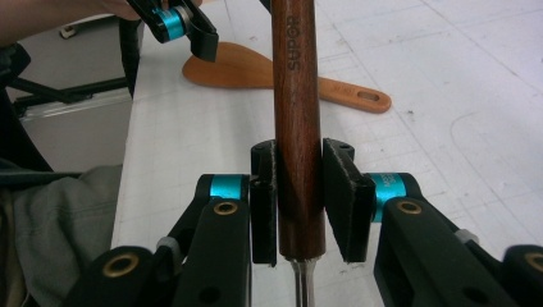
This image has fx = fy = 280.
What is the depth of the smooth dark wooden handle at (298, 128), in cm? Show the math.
Physical size ≈ 1.4 cm
Edge pixels: (275, 130), (319, 128)
Apparent size = √((319 - 275)² + (130 - 128)²) = 44 px
Distance from the camera = focal length × physical size / apparent size = 280 × 1.4 / 44 = 8.9 cm
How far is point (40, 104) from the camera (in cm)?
135.5
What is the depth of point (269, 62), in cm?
30.2
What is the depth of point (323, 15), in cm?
36.3
